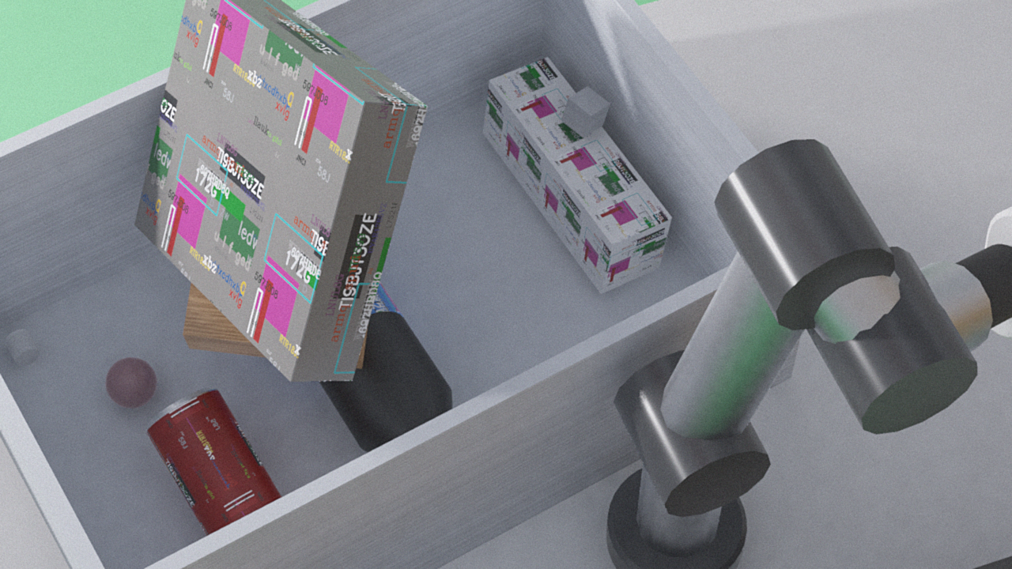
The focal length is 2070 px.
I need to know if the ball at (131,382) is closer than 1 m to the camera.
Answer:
no
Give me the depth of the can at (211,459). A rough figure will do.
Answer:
1.6 m
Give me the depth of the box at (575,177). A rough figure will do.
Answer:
1.8 m
